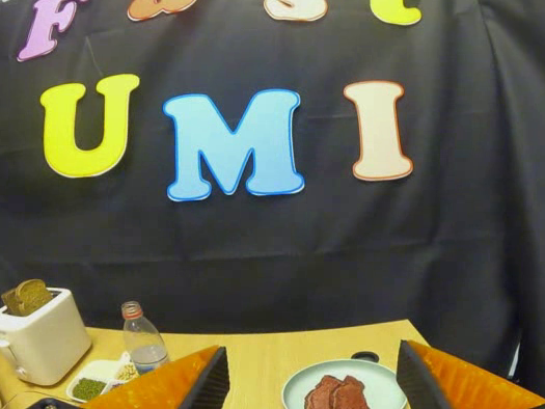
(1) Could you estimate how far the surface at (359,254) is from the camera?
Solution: 32.1 inches
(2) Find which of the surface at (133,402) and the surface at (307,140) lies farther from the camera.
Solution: the surface at (307,140)
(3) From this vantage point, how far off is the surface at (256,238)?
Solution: 32.9 inches
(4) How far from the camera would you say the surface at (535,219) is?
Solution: 24.3 inches
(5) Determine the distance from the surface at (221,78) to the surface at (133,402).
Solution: 33.6 inches
